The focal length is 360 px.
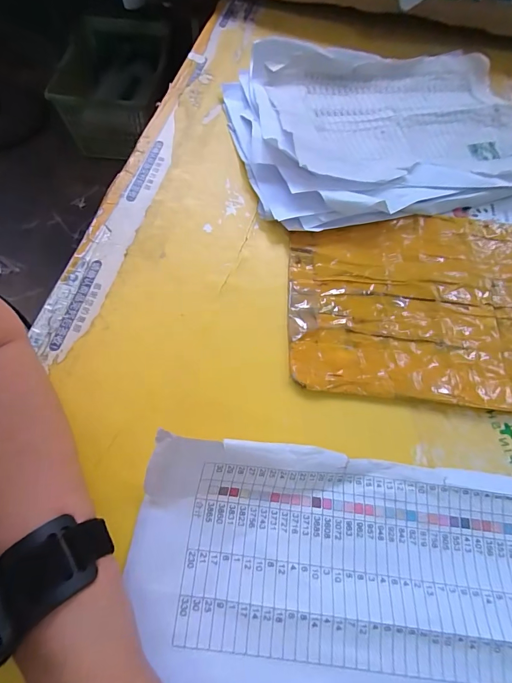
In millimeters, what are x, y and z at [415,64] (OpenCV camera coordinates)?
(200, -350, 447)

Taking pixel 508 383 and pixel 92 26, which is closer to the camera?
pixel 508 383

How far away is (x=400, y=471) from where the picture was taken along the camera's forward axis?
272 millimetres

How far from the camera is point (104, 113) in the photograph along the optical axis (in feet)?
3.254

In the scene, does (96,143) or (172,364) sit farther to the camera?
(96,143)

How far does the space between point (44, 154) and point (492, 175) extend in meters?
1.393

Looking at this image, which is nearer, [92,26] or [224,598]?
[224,598]

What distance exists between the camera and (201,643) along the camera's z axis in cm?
22.3

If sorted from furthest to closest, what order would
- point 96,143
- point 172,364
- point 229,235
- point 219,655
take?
point 96,143 > point 229,235 > point 172,364 > point 219,655

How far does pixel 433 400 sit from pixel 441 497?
0.229 ft

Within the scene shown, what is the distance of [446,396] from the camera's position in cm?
29.6

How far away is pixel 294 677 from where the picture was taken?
0.732ft

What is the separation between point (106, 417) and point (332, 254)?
0.243 m

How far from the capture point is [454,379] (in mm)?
304

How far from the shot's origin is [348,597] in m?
0.240

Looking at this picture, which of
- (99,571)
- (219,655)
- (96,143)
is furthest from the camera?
(96,143)

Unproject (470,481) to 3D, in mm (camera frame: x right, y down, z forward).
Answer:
(152, 99, 271)

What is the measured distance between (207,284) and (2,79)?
5.071 ft

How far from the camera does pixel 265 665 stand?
0.734 feet

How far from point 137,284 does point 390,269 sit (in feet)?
0.771

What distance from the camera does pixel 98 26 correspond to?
1.097 meters

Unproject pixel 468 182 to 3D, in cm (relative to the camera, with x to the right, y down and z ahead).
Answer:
(22.3, -16.9, 38.4)

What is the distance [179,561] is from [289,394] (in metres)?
0.135
